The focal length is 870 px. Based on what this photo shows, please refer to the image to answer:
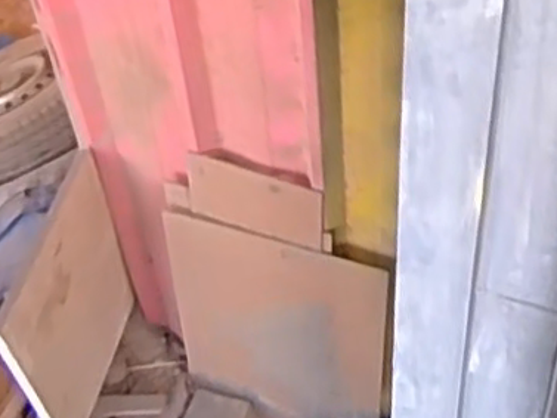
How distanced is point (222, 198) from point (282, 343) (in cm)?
41.7

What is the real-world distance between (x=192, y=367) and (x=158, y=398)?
121 millimetres

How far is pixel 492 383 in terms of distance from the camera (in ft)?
4.290

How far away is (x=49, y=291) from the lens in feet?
5.407

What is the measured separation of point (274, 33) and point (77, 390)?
95.6 centimetres

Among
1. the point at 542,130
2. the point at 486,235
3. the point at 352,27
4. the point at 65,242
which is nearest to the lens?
the point at 542,130

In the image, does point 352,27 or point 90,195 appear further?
point 90,195

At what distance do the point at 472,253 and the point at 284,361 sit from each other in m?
0.839

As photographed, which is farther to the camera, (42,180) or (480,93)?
(42,180)

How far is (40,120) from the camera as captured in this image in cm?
209.0

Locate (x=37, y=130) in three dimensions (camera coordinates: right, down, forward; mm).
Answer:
(-571, -186, 2093)

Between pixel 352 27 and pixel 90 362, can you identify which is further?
pixel 90 362

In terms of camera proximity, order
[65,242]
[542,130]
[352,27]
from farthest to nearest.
[65,242], [352,27], [542,130]

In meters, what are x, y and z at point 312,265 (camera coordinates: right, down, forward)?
(0.066, 0.108, 1.686)

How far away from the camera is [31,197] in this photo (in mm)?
2039

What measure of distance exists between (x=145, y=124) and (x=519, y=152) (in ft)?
2.556

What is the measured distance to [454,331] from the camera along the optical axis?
4.180 feet

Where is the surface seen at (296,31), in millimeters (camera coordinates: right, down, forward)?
(26, -264, 1288)

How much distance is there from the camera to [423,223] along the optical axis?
115.5 centimetres

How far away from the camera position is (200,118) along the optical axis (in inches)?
59.46

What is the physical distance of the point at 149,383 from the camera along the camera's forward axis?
80.51 inches

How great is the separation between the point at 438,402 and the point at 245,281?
20.63 inches

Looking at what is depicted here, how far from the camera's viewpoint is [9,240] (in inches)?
79.99
